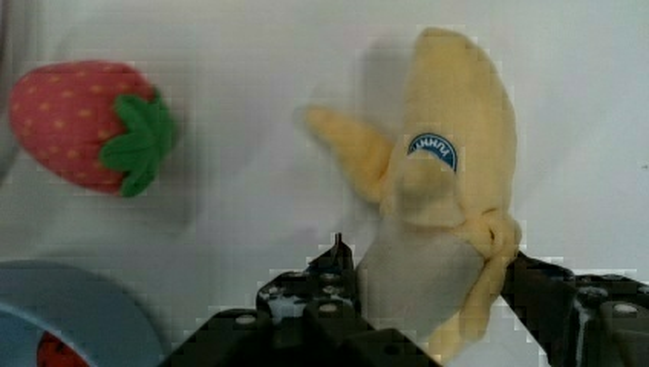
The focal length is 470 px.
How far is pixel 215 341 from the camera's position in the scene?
0.311 ft

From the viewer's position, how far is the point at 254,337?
0.097 m

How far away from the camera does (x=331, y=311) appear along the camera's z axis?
0.108 metres

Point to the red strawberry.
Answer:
[83,127]

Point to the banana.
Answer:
[443,190]

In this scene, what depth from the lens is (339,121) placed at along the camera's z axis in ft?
0.610

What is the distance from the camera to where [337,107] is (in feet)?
0.611

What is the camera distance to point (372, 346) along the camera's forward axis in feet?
0.279

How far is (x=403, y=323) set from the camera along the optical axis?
0.152 meters
